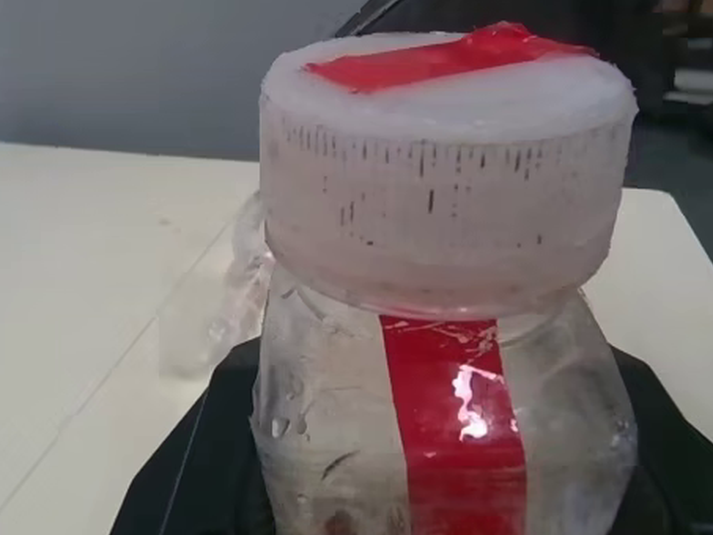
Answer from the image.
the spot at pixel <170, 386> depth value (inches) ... 13.8
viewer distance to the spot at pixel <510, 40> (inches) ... 2.7
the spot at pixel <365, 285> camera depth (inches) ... 2.3
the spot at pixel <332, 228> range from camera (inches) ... 2.3
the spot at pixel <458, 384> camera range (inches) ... 2.4
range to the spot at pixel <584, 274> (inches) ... 2.4
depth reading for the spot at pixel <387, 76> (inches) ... 2.4
